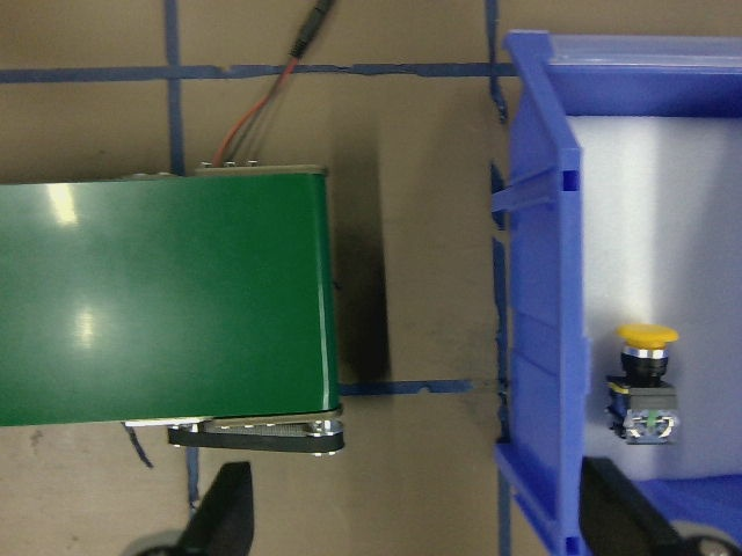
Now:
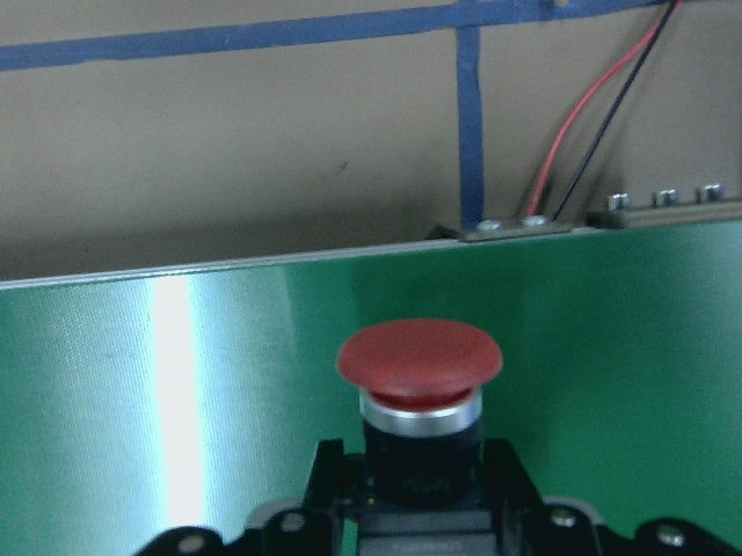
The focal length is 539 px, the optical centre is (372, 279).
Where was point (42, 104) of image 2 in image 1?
out of view
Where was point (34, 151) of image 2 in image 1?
out of view
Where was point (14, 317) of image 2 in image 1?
out of view
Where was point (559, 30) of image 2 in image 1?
[225, 83]
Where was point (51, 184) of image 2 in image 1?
out of view
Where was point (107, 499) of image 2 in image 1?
out of view
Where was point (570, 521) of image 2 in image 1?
on the gripper
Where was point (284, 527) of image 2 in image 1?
on the gripper
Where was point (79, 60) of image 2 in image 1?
out of view
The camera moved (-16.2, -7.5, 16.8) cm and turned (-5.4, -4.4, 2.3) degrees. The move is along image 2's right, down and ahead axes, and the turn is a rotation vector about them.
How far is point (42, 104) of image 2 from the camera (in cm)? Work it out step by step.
Same point in image 1: out of view, so can't triangulate
Estimated depth ~ 23.4 cm
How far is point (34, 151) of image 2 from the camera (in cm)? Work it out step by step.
Same point in image 1: out of view, so can't triangulate
Estimated depth ~ 23.8 cm
